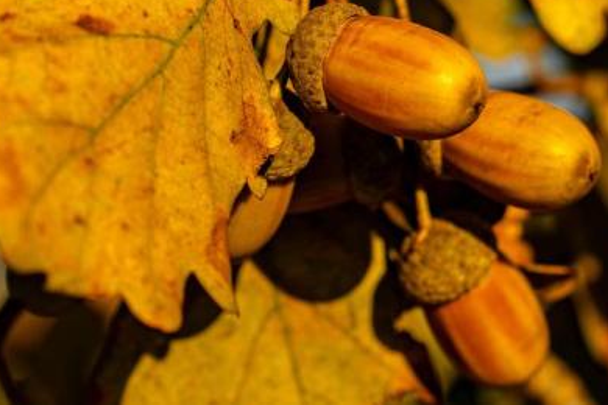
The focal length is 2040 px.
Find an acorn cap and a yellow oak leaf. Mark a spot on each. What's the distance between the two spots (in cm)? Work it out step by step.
Acorn cap: pixel (317, 50), depth ≈ 29.9 cm
Yellow oak leaf: pixel (125, 72), depth ≈ 27.2 cm
Difference across the image ≈ 2.5 cm
Depth difference = 29.9 - 27.2 = 2.7 cm
Total distance = √(difference across the image² + depth difference²) = √(2.5² + 2.7²) = 3.7 cm
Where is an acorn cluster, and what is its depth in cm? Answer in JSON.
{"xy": [473, 153], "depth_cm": 31.5}
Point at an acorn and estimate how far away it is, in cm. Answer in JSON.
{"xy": [385, 72], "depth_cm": 29.2}
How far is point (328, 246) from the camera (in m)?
0.348
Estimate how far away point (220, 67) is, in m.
0.286
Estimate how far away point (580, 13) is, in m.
0.353
